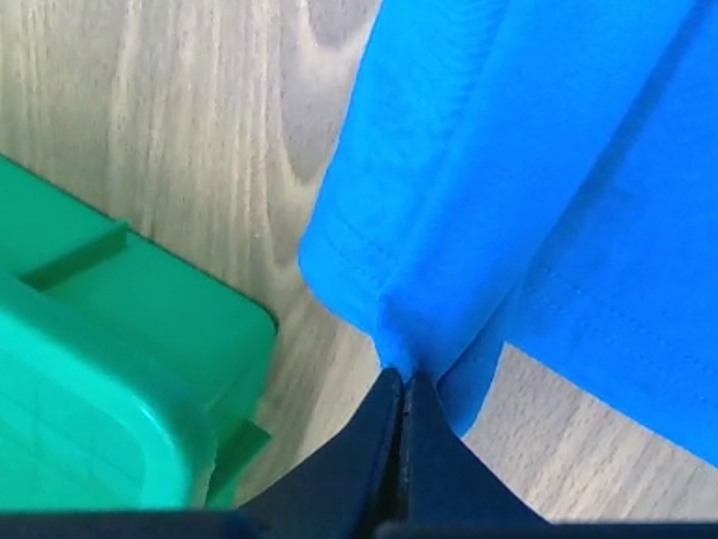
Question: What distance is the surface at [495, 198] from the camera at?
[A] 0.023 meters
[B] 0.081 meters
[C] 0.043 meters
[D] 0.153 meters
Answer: [D] 0.153 meters

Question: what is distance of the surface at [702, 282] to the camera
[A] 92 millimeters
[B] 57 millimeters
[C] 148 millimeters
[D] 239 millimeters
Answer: [C] 148 millimeters

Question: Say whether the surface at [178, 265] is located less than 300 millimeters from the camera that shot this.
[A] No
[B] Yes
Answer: [B] Yes

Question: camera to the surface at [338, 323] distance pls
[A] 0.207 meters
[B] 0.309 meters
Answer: [A] 0.207 meters

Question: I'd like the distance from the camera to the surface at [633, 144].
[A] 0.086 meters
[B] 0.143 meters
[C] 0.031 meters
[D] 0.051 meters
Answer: [B] 0.143 meters

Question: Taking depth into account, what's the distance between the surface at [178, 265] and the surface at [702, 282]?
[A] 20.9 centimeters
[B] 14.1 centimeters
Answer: [B] 14.1 centimeters

